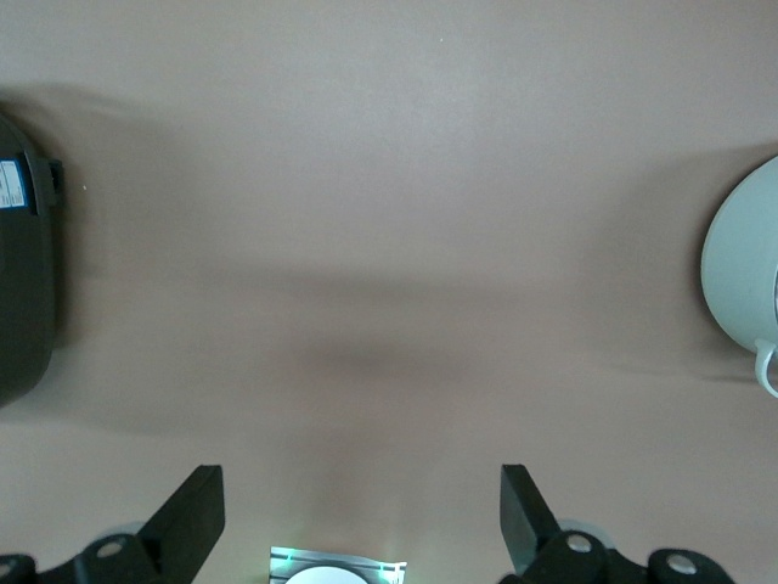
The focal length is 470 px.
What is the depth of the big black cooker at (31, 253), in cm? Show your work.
True size ~ 27.1 cm
Opposite edges: (31, 144), (31, 388)
Size in pixels = 388 - 144 = 244 px
Distance = focal length * true size / size in pixels = 470 * 27.1 / 244 = 52.2 cm
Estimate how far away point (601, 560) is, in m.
0.10
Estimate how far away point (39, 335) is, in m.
0.53
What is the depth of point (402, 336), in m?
0.59
